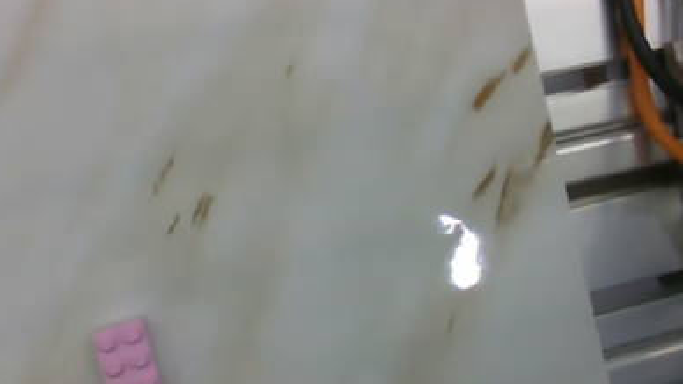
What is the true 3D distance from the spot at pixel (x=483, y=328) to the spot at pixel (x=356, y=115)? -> 3.4 inches
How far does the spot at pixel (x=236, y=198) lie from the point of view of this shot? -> 10.3 inches
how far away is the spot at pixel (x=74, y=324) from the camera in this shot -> 9.8 inches
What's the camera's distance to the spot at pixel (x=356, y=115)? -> 10.7 inches
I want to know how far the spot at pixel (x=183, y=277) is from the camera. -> 10.2 inches
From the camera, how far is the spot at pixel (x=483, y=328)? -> 11.0 inches
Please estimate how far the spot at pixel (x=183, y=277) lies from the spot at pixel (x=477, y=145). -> 4.4 inches
